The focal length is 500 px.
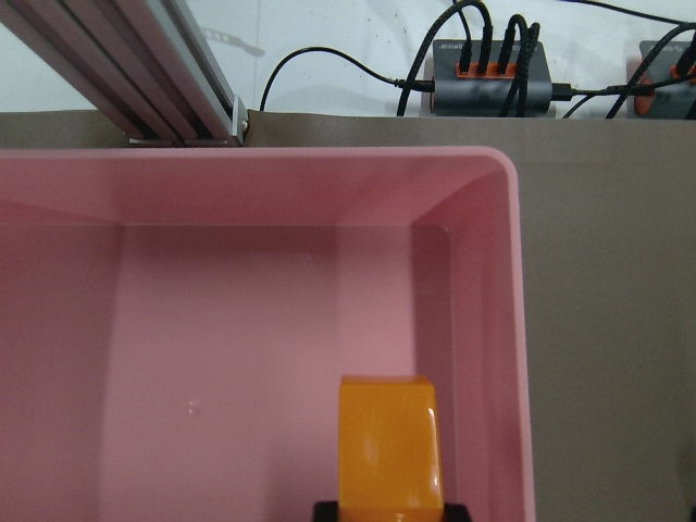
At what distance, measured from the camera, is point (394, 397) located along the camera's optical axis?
0.16 m

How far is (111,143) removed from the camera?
0.33 metres

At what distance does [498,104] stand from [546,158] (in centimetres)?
10.7

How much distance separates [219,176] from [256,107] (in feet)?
0.76

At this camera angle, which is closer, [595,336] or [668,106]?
[595,336]

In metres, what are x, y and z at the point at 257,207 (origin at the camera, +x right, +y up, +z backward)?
(-0.052, 0.029, -0.281)

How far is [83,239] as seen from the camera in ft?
1.03

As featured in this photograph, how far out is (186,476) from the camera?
28.8 centimetres

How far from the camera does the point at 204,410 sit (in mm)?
295

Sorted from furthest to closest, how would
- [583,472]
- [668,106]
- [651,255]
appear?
[668,106] > [651,255] > [583,472]

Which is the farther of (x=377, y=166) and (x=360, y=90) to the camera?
(x=360, y=90)

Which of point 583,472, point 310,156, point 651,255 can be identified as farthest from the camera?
point 651,255

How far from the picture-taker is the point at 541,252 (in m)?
0.31

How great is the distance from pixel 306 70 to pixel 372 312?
0.26 meters

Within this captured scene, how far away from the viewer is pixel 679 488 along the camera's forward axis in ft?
0.92

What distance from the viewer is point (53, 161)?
0.22 m

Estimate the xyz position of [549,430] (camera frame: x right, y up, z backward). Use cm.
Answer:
(11.5, -9.8, -28.9)

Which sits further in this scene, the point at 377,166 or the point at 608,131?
the point at 608,131

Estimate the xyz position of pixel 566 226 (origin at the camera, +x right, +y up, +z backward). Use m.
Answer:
(0.133, 0.020, -0.309)

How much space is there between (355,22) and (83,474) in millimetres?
413

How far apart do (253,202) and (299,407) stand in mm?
121

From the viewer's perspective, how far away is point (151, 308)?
306 millimetres

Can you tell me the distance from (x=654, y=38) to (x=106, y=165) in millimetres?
466
